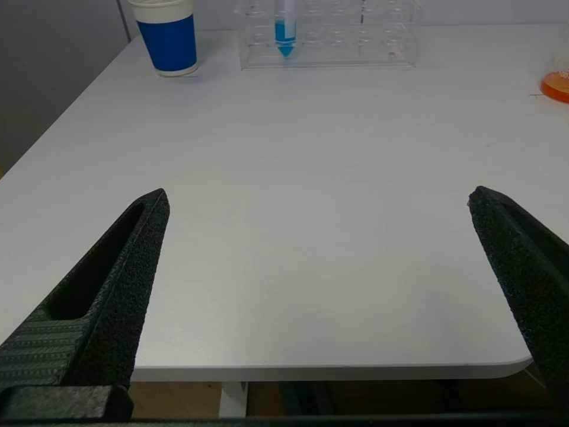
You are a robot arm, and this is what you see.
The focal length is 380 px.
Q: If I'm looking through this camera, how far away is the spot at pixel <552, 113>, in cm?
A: Depth: 40.5 cm.
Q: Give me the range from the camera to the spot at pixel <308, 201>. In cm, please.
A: About 31.6 cm from the camera.
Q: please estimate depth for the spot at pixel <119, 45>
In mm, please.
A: Depth: 736 mm.
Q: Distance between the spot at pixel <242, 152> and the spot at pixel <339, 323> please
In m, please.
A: Roughly 0.202 m.
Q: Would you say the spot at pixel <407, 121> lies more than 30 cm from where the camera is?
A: yes
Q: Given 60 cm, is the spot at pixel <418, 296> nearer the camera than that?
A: yes
